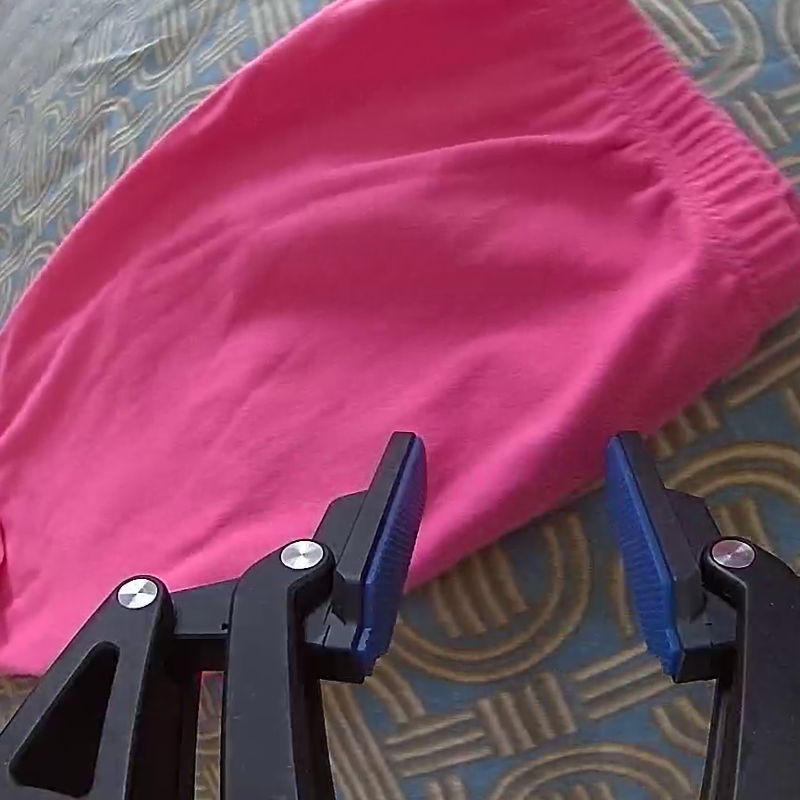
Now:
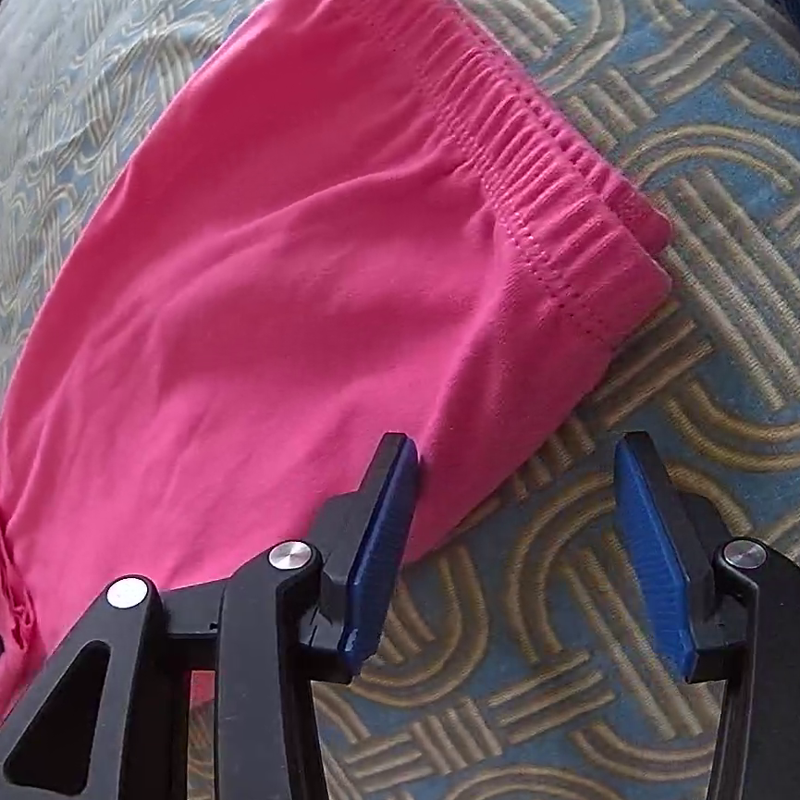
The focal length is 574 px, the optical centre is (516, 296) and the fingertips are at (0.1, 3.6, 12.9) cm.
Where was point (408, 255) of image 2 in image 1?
[571, 219]
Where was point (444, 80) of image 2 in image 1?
[623, 64]
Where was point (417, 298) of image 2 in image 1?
[580, 260]
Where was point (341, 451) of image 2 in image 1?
[463, 405]
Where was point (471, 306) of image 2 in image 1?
[629, 277]
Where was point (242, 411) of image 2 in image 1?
[341, 352]
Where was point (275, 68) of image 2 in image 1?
[438, 14]
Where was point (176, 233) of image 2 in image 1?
[276, 160]
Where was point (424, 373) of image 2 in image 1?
[572, 334]
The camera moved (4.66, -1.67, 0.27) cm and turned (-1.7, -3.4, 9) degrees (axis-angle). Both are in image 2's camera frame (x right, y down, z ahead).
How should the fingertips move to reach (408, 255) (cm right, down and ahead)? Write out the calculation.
Match in image 1: (571, 219)
Lens distortion: small
With the camera's turn undone = (571, 219) rotated by (1.7, 3.4, -9) degrees = (592, 191)
Shift in x = 592 − 408 = 184 px
Pixels from centre = 592 − 516 = 76 px
Depth = (focal length × move right − pixels from centre × move ahead) / shift = (574 × 4.66 − 76 × 0.27) / 184 = (2674.84 − 20.52) / 184 = 2654.32 / 184 = 14.4 cm
Right of the camera = (x − centre x) × depth / focal length = (408 − 516) × 14.4 / 574 = -2.7 cm
Down from the camera = (y − centre y) × depth / focal length = (255 − 296) × 14.4 / 574 = -1.0 cm
Offset = (right, down, depth) − fingertips = (-2.7, -1.0, 14.4) − (0.1, 3.6, 12.9) = (-2.8, -4.6, 1.5) cm
Between the fingers? no
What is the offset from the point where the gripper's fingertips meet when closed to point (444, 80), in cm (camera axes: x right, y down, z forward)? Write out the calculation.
Match in image 1: (623, 64)
Lens distortion: noticeable, but triangulation still works here
With the camera's turn undone = (623, 64) rotated by (1.7, 3.4, -9) degrees = (620, 24)
Shift in x = 620 − 444 = 176 px
Pixels from centre = 620 − 516 = 104 px
Depth = (focal length × move right − pixels from centre × move ahead) / shift = (574 × 4.66 − 104 × 0.27) / 176 = (2674.84 − 28.08) / 176 = 2646.76 / 176 = 15.0 cm
Right of the camera ≈ -2.0 cm
Down from the camera ≈ -6.0 cm
Offset = (right, down, depth) − fingertips = (-2.0, -6.0, 15.0) − (0.1, 3.6, 12.9) = (-2.1, -9.6, 2.1) cm
Between the fingers? no
